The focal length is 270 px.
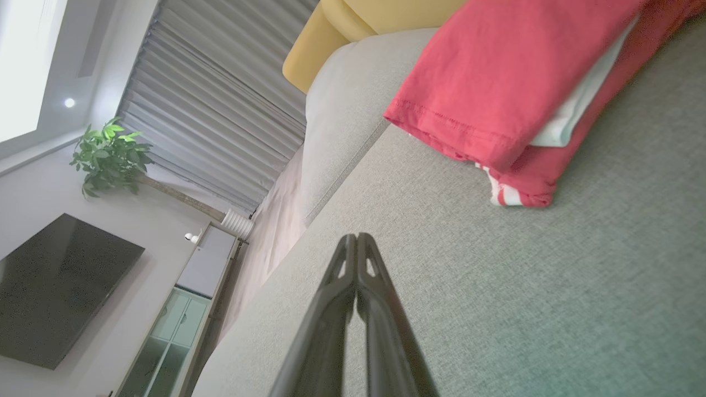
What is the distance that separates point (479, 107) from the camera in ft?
0.575

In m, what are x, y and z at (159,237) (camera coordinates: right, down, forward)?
(-2.036, 0.405, 2.824)

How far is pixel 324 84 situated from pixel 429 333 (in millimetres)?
1519

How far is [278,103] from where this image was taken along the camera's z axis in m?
3.543

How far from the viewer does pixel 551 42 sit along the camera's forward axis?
0.474 ft

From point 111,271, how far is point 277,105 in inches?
97.23

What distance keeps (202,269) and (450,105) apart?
2793 millimetres

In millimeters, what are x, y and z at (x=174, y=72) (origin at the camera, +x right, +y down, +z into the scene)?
(-2075, -1466, 3255)

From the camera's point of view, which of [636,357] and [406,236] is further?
[406,236]

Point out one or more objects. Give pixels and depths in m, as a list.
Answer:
- television (54, 287): 1.838 m
- potted plant (108, 153): 2.674 m

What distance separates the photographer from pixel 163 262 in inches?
103.75

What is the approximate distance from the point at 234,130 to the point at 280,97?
29.79 inches

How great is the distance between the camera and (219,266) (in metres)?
2.617

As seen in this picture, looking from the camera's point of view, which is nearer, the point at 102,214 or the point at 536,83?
the point at 536,83

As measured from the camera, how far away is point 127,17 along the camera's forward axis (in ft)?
9.563

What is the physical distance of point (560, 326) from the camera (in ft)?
0.370

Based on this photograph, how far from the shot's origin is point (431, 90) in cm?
22.1

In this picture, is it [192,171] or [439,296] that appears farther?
[192,171]
